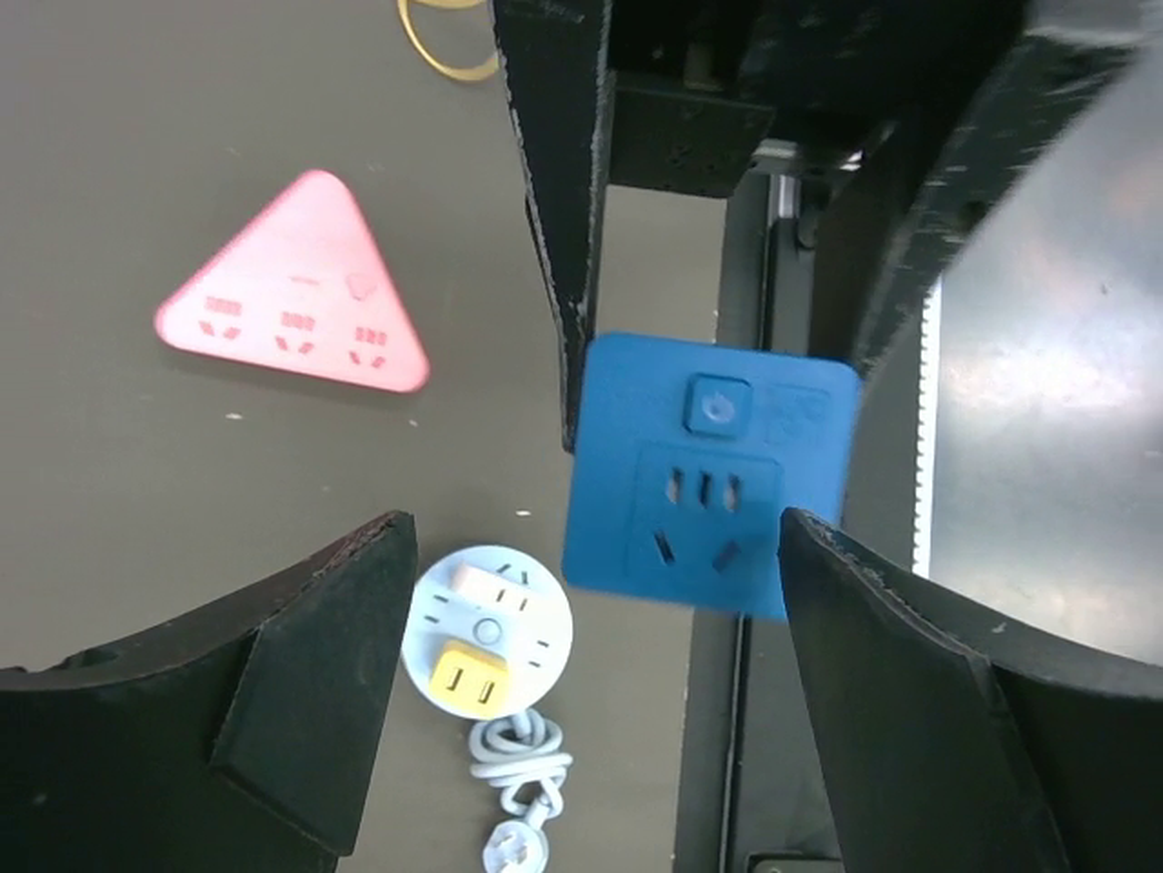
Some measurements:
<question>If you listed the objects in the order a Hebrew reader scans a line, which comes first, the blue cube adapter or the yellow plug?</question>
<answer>the blue cube adapter</answer>
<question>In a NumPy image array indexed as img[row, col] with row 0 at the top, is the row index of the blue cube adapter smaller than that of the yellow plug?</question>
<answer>yes</answer>
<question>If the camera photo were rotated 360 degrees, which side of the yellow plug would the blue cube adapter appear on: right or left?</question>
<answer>right</answer>
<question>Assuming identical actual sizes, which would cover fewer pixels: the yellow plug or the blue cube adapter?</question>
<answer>the yellow plug</answer>
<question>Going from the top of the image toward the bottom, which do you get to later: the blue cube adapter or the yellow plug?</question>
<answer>the yellow plug</answer>
